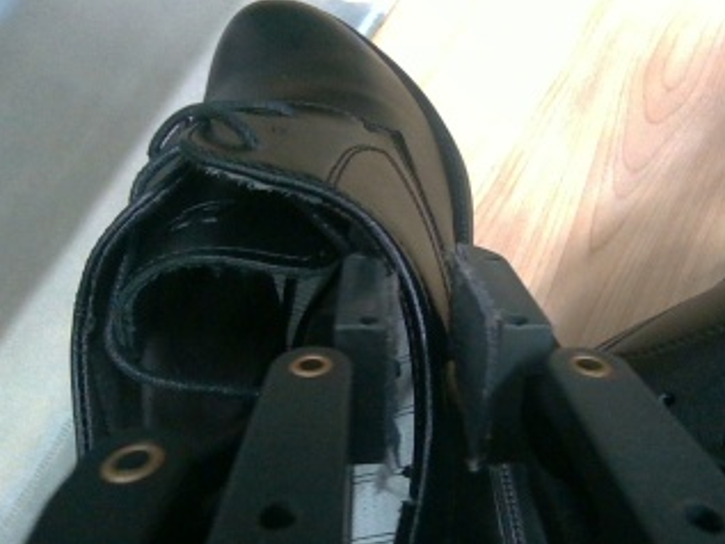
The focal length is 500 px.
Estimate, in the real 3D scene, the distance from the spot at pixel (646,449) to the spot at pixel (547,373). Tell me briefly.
About 0.018 m.
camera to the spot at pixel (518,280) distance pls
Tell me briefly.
Roughly 0.093 m.
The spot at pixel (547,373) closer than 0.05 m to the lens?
nope
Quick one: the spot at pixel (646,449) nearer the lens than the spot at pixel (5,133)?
yep
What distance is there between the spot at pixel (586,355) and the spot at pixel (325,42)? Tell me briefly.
About 0.161 m.
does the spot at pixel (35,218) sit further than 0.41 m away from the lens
nope
